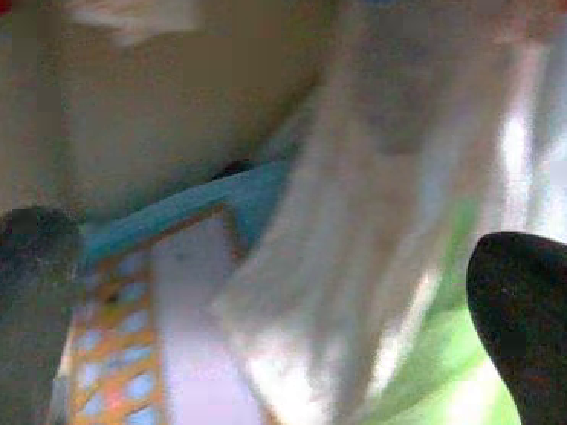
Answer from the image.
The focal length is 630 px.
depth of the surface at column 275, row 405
About 0.552m.

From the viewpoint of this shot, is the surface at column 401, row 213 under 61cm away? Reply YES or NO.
YES

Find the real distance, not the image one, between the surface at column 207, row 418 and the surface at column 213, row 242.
The distance is about 0.212m.

